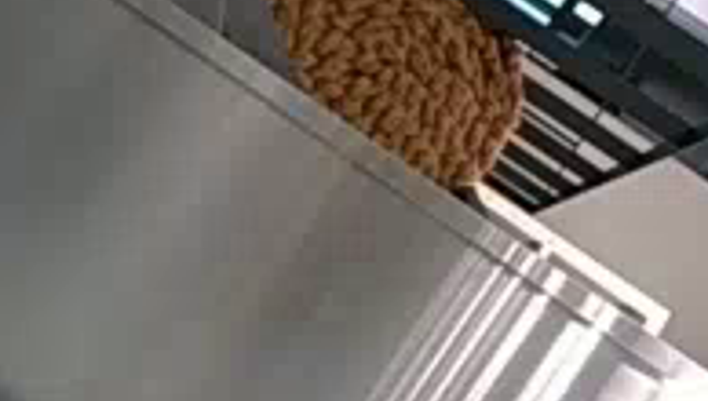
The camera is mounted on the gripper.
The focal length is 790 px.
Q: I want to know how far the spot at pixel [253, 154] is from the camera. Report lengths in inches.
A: 22.7
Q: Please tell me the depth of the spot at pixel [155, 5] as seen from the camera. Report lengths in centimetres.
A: 59.5
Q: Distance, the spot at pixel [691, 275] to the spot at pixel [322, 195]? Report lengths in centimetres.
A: 309.8
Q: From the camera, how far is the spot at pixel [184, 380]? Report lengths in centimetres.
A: 57.6
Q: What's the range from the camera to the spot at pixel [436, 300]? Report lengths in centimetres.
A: 56.0
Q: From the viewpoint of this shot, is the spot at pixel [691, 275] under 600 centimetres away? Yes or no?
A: yes
